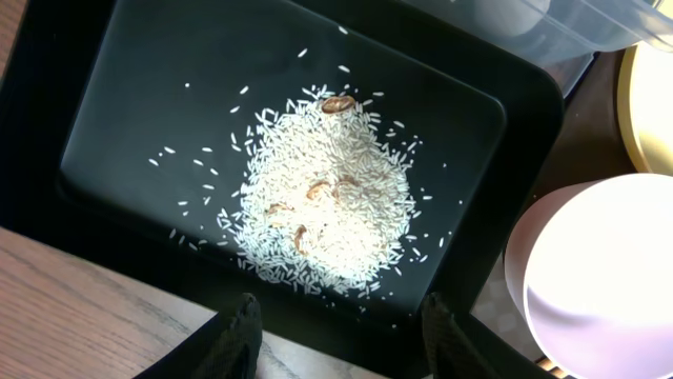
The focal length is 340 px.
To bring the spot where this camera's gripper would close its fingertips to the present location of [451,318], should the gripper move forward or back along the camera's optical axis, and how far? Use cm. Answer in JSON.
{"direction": "back", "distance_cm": 1.9}

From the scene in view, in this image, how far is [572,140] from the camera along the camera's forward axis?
219 mm

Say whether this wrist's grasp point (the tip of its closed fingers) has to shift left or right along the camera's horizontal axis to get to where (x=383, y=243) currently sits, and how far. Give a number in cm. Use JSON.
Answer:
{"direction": "right", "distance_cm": 2.9}

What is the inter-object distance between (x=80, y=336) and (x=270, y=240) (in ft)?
0.48

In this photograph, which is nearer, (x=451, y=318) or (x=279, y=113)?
(x=451, y=318)

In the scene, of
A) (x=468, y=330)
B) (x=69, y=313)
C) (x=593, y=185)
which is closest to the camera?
(x=468, y=330)

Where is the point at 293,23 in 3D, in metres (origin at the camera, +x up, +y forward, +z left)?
(0.100, 0.205, 0.027)

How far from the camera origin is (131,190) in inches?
8.44

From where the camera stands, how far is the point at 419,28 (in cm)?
18.3

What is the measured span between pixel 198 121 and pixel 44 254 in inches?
5.30

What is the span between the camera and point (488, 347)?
6.4 centimetres

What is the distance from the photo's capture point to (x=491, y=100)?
215 millimetres

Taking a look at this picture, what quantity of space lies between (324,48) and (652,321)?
0.865 ft

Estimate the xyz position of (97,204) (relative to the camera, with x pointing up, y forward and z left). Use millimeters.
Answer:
(-9, 215, 154)

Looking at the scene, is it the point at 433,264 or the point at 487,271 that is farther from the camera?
the point at 433,264

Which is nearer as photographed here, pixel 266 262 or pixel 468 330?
pixel 468 330

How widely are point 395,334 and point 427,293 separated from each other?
0.04 m

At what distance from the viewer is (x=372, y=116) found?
21.3 cm

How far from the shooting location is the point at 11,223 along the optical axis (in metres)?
0.18

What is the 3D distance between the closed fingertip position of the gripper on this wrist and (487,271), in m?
0.12

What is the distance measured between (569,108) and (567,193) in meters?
0.06

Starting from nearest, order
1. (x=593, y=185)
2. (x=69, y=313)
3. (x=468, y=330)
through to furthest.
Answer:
(x=468, y=330) → (x=593, y=185) → (x=69, y=313)

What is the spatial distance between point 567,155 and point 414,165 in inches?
3.95

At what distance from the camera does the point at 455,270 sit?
8.41 inches

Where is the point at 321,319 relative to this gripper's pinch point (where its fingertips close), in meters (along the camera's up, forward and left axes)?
(-0.048, 0.121, 0.011)

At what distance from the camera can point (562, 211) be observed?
178 millimetres

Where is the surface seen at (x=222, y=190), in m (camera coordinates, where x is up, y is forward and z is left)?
(0.000, 0.216, 0.074)
